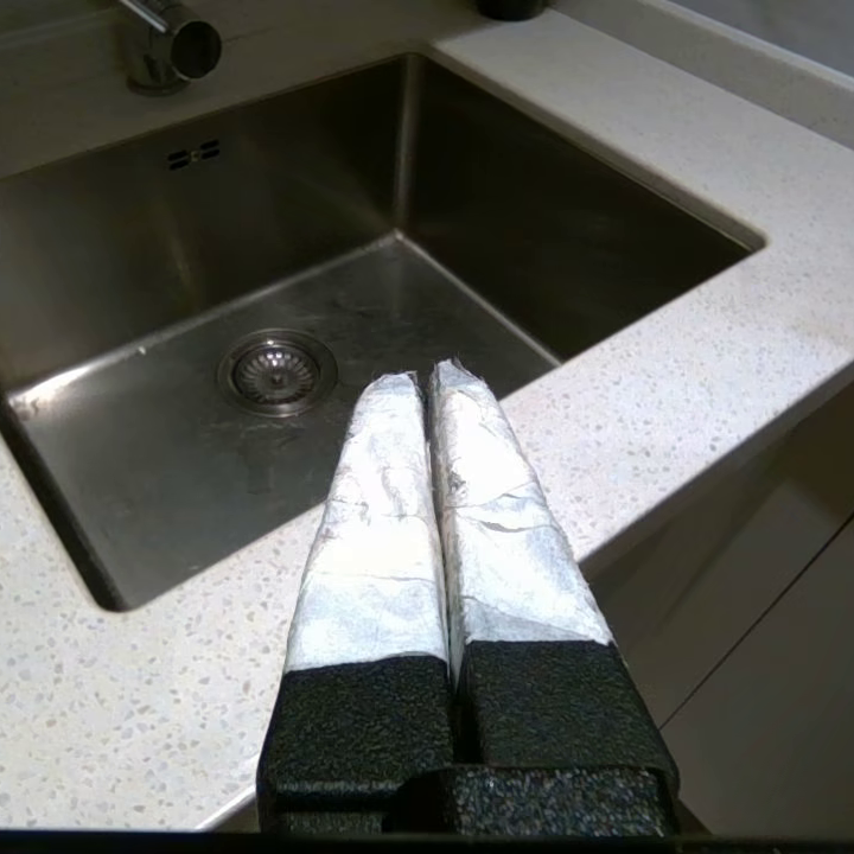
If a crop mistakenly cut the drain out of the photo, which half was kept, left or right?
Right.

Which way should I slide the picture under the crop box to centre the drain, right or left?
Right.

